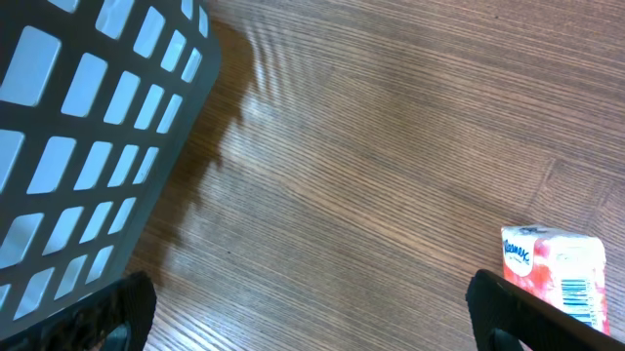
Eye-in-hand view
Question: can u tell if the barcode is left or right of gripper
Answer: Right.

Question: Advance the TCP 10 centimeters along its approach direction: would it remain short of the barcode? True or false?
Answer: False.

